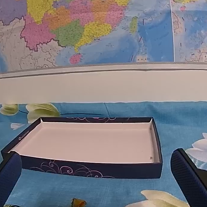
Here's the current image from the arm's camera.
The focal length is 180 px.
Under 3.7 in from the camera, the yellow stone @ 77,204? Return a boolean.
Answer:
false
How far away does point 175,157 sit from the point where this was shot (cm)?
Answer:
10.2 cm
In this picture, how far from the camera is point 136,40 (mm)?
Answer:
471 mm
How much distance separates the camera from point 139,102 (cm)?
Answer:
51.4 cm
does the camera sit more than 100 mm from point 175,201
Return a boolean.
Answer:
true
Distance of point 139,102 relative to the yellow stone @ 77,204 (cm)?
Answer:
35.2 cm
